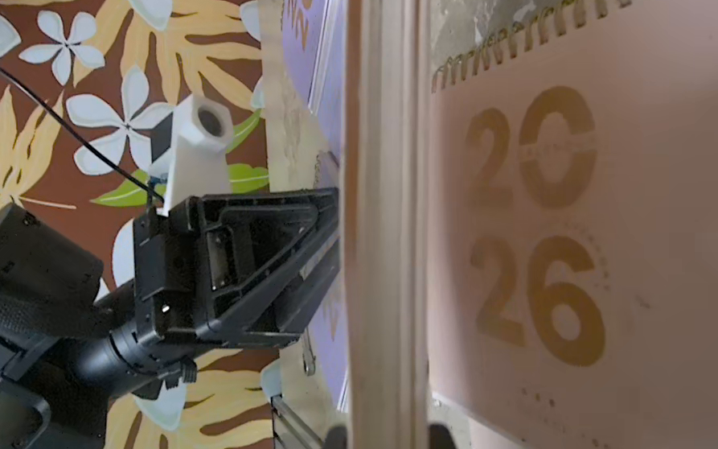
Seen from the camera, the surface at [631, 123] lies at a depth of 14.1 centimetres.
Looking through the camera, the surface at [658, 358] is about 14.0 centimetres away.
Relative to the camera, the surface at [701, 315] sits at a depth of 12.8 centimetres.
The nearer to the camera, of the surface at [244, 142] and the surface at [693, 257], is the surface at [693, 257].
